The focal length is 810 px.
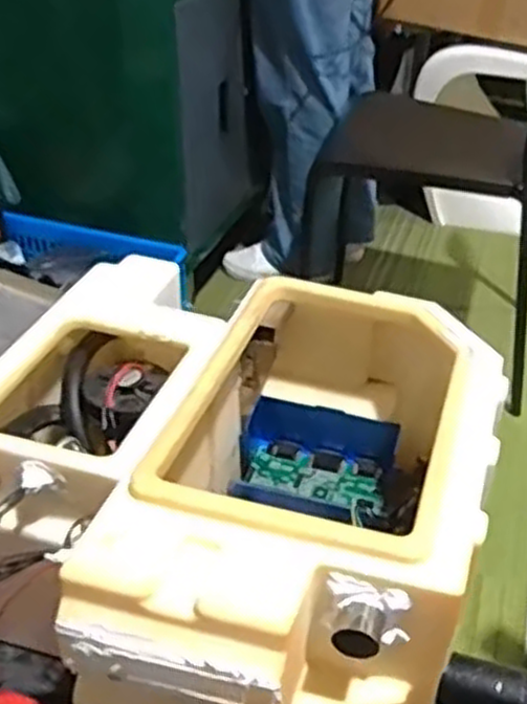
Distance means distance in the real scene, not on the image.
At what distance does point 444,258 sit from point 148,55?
866 mm

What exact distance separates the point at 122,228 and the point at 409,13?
0.943 metres

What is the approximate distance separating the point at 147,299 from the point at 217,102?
3.224ft

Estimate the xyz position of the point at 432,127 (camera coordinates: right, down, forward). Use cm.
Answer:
(35.7, -46.8, 173.1)

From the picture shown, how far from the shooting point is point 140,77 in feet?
4.820

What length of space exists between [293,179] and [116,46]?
40.9 cm

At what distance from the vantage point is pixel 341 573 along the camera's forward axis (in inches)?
19.23

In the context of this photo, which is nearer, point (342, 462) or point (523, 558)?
point (342, 462)

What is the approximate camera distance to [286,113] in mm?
1621

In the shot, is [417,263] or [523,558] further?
[417,263]

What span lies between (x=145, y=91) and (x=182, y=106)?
7.1 cm

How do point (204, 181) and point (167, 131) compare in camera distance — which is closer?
point (167, 131)

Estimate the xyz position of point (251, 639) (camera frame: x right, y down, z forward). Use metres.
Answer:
(-0.007, 0.167, 0.457)

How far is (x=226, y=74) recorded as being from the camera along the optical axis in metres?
1.593

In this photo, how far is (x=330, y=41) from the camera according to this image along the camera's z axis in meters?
1.547

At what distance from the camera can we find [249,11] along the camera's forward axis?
5.188 ft

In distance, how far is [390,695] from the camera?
20.60 inches

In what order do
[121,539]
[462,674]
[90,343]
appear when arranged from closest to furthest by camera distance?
[121,539]
[90,343]
[462,674]

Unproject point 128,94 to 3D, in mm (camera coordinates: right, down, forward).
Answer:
(-228, -438, 1492)

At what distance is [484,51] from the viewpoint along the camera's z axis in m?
1.953

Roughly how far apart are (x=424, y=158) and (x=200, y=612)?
142.9cm

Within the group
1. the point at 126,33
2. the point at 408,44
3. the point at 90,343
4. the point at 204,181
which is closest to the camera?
the point at 90,343

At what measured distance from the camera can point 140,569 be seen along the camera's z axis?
484 mm
